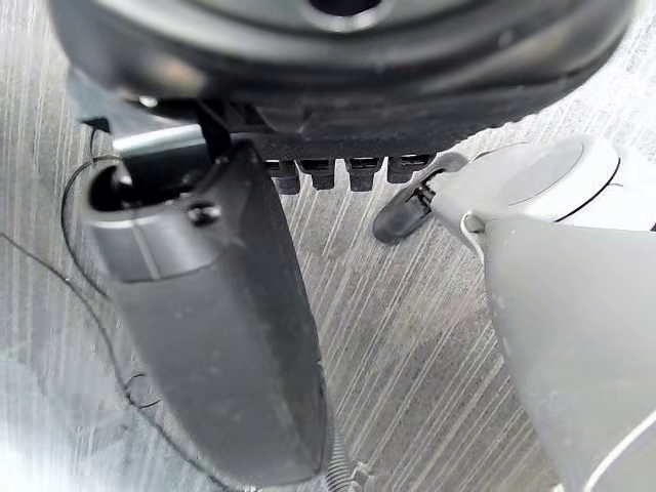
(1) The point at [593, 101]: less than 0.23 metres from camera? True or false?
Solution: False.
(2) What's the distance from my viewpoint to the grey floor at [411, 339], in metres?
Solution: Maybe 0.635 metres.
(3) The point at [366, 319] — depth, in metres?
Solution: 0.641 metres.
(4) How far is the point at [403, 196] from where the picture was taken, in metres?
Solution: The depth is 0.540 metres.
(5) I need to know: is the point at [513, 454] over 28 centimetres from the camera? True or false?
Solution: True.
